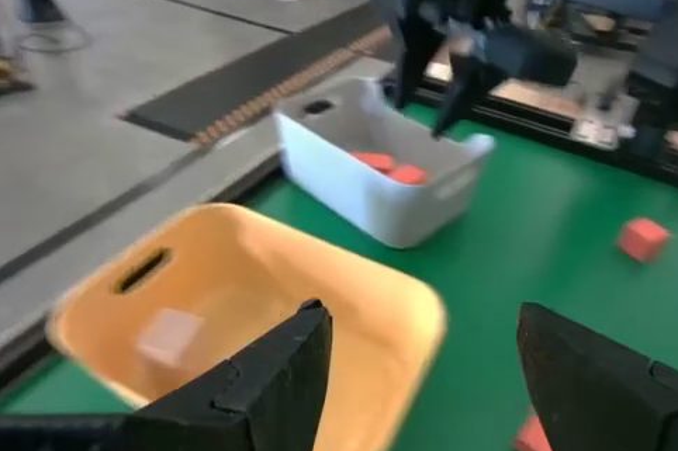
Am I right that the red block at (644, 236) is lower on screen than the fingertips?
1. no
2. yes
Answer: 1.
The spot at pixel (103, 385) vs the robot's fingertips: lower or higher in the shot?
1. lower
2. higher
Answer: 1.
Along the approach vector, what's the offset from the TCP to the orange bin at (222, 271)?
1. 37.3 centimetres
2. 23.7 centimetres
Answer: 2.
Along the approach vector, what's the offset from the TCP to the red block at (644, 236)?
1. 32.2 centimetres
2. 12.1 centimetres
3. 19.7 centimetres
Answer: 1.
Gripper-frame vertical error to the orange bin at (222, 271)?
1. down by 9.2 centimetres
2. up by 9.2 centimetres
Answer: 1.
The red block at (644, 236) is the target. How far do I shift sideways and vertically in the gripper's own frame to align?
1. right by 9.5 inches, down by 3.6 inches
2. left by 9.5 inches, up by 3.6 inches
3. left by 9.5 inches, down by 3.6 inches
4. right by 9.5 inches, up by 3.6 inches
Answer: 1.
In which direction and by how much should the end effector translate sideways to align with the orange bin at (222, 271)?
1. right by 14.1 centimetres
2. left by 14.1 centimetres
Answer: 2.
